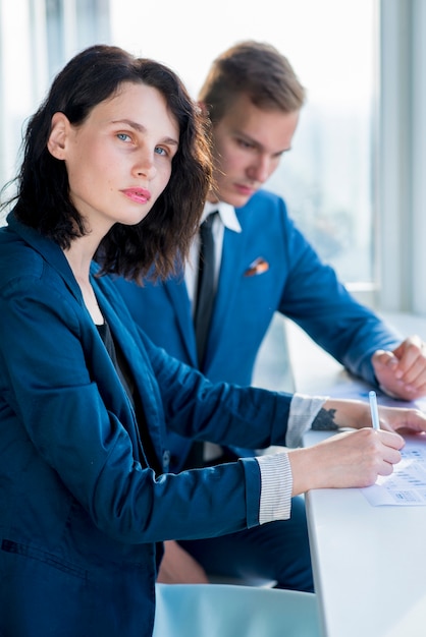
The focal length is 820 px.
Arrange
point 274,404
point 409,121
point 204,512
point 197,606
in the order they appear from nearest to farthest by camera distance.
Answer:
point 204,512 → point 197,606 → point 274,404 → point 409,121

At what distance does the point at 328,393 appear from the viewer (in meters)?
1.60

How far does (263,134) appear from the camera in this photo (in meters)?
1.78

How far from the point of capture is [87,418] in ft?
3.25

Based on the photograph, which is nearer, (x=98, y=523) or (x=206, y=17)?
(x=98, y=523)

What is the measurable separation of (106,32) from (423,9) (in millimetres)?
1067

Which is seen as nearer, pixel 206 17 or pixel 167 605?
pixel 167 605

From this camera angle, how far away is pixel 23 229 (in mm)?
1146

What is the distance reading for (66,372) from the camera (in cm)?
100

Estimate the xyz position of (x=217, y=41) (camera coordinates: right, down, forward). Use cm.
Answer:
(1, -91, 269)

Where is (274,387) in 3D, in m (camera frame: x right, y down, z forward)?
(0.21, 0.23, 2.79)

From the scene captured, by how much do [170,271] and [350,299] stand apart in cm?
56

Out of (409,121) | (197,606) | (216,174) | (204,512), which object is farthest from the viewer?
(409,121)

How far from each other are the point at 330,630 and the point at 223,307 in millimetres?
1208

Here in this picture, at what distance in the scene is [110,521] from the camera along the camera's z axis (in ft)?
3.26

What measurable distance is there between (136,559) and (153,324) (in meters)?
0.73

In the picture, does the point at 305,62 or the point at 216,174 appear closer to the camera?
the point at 216,174

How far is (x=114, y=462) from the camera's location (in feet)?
3.28

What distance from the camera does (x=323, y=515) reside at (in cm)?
97

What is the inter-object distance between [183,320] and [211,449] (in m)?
0.31

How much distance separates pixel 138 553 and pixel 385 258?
172cm

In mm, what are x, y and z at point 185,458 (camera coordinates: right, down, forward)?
(-59, 309, 1815)

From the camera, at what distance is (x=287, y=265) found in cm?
197
